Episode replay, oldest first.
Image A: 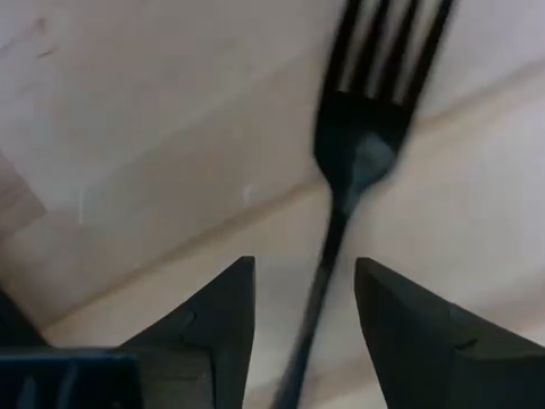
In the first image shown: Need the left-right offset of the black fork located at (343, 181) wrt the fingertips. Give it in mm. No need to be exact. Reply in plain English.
The side-to-side move that centers the gripper on the black fork located at (343, 181) is 10 millimeters right.
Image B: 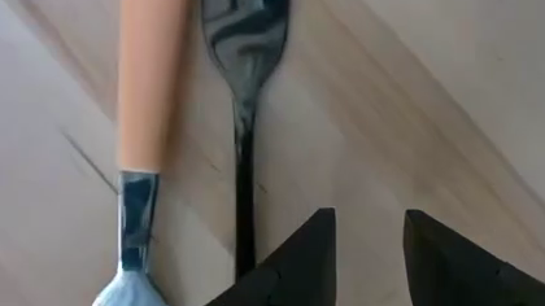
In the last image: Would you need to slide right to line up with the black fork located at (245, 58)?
no
